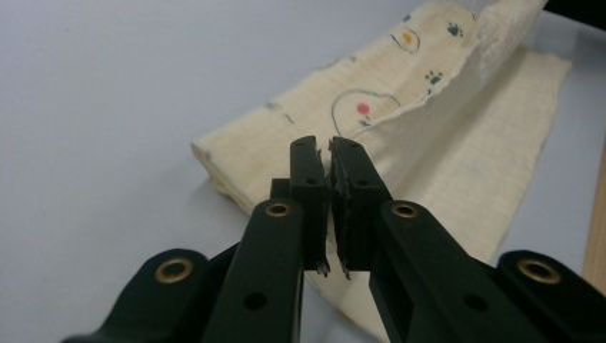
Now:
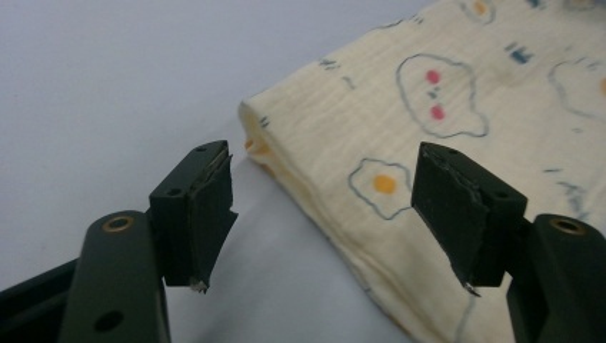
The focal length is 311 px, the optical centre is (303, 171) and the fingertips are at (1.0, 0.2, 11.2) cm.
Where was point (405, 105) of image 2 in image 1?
[337, 132]
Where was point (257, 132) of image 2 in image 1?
[207, 165]
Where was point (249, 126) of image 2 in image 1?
[203, 162]
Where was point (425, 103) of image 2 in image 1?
[354, 130]
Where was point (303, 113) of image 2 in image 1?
[246, 146]
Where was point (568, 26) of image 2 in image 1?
[479, 50]
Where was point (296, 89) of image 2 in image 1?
[238, 128]
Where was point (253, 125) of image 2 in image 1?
[204, 160]
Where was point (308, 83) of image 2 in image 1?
[251, 123]
